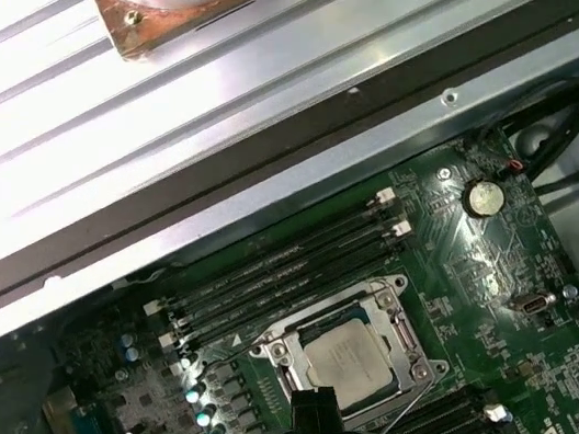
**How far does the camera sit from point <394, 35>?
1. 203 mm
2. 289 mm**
2.

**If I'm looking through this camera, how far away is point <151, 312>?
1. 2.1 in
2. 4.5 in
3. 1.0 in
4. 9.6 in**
4.

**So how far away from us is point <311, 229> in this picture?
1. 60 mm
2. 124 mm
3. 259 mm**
3.

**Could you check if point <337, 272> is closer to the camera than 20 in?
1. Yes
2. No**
1.

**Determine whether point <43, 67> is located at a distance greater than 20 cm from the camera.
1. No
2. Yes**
2.

